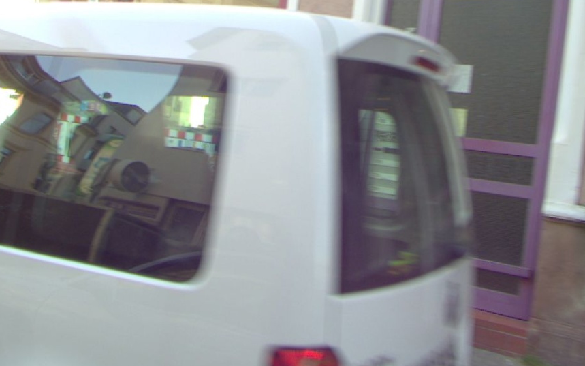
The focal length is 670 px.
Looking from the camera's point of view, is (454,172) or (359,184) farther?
(454,172)

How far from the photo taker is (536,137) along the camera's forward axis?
5216 millimetres

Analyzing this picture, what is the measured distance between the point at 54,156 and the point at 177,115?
1.80ft

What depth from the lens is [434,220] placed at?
91.4 inches

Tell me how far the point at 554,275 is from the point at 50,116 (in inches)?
162

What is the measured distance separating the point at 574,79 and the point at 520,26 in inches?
22.8

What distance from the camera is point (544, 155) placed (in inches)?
204

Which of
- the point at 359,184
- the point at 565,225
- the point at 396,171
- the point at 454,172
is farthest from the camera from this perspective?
the point at 565,225

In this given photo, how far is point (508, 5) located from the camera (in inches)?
207

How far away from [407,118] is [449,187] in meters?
0.32

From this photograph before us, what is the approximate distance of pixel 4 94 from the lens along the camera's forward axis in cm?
205

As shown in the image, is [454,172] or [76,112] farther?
[454,172]

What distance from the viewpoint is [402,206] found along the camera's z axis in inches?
76.1

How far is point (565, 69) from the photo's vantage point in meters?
5.03

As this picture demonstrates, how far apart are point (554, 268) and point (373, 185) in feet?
12.4

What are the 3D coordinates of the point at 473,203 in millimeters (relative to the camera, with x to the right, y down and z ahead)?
(614, 61, 2387)

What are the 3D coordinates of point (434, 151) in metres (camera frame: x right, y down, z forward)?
(0.42, -0.10, 2.05)

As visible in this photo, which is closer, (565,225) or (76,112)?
(76,112)

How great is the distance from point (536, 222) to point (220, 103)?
13.9 ft

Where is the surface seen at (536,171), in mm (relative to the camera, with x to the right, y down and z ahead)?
(1804, -96, 5200)

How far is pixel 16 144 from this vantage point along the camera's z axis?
1882 mm

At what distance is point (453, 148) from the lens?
220 cm

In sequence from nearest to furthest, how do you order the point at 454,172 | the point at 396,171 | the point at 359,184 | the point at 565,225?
the point at 359,184, the point at 396,171, the point at 454,172, the point at 565,225
